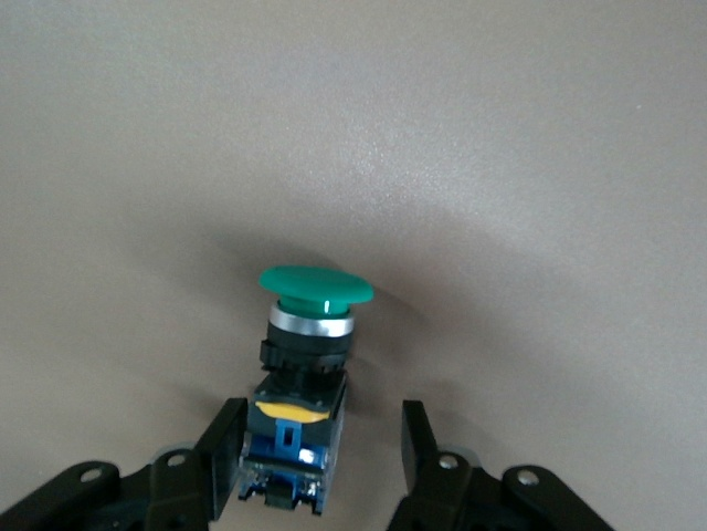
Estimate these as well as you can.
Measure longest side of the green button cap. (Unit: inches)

Approximately 1.4 in.

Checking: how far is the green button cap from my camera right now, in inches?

Approximately 5.4 in.

